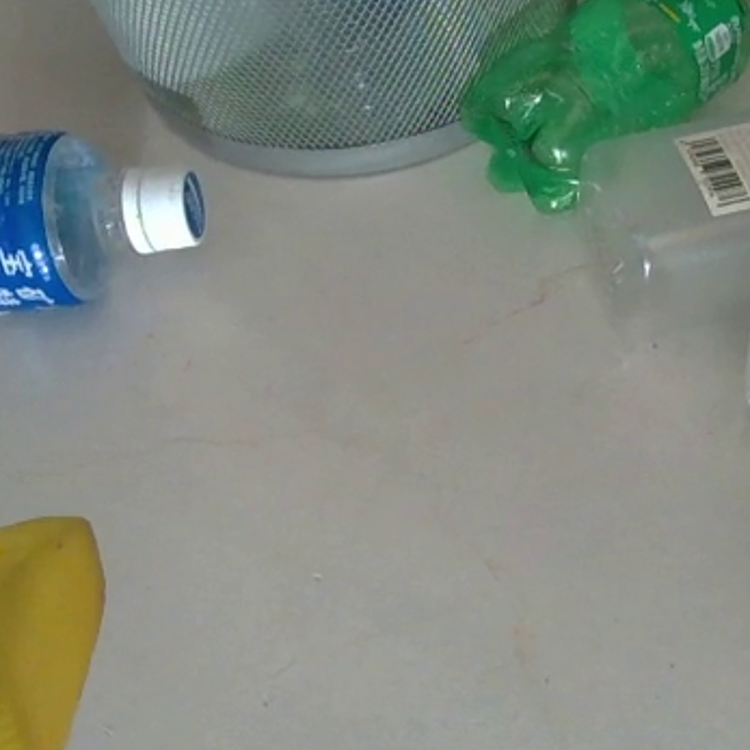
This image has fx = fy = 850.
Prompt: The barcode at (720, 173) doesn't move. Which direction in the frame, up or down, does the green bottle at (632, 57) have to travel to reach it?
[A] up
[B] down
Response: [B] down

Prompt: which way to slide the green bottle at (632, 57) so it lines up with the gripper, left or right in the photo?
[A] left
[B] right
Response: [A] left

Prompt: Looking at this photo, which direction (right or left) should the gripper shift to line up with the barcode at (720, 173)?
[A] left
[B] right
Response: [B] right

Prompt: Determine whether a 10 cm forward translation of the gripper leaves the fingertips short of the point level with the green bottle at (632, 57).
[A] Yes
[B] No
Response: [A] Yes

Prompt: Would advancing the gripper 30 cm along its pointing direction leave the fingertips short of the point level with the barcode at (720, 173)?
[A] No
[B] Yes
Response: [A] No

